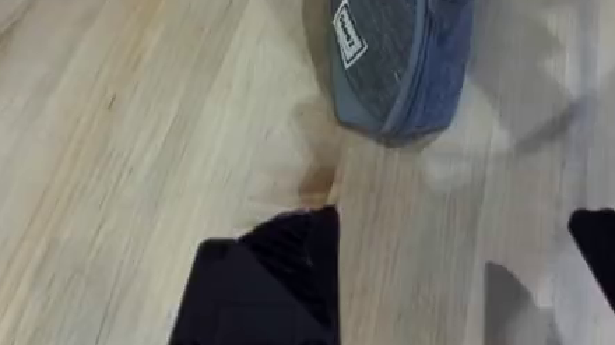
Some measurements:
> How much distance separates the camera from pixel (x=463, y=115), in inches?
13.0 in
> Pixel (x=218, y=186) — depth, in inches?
12.0 in
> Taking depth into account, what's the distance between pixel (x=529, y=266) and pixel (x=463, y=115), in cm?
10.5 cm
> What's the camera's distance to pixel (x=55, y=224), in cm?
29.3 cm
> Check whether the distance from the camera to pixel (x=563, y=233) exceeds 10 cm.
yes
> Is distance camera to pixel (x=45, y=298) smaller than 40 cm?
yes
